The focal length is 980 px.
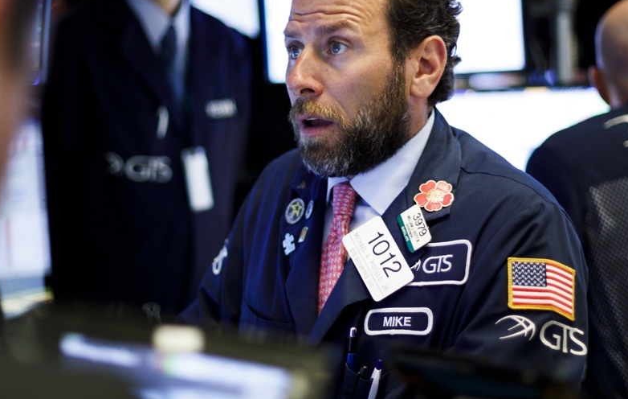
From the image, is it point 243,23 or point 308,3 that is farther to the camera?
point 243,23

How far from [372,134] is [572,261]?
0.47 m

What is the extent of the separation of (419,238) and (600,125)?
2.44 feet

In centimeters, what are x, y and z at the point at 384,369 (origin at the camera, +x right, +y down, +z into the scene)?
(13, 31, 178)

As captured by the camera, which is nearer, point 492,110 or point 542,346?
point 542,346

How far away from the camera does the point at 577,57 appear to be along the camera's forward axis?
339 centimetres

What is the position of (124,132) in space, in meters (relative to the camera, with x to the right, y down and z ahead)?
(-0.60, -0.21, 3.09)

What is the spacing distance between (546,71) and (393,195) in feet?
5.40

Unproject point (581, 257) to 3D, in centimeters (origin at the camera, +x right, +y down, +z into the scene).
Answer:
(52, 11, 188)

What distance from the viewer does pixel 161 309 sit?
3.10 meters

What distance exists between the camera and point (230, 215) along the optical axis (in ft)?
10.7

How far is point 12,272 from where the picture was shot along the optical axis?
3.02 metres

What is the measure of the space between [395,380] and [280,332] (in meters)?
0.28

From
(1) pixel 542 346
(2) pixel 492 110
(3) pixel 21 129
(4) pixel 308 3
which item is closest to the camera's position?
(3) pixel 21 129

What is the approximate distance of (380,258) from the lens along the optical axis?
1.85 m

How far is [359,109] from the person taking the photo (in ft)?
6.58

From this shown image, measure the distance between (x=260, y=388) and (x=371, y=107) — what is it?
136cm

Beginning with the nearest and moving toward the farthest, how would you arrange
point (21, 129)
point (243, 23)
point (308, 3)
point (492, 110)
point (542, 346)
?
point (21, 129) < point (542, 346) < point (308, 3) < point (492, 110) < point (243, 23)

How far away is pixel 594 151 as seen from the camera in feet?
7.53

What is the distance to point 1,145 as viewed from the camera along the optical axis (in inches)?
25.9

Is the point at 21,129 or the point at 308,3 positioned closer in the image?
the point at 21,129

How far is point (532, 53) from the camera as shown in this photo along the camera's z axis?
3.29 meters

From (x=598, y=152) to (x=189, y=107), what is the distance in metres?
1.40
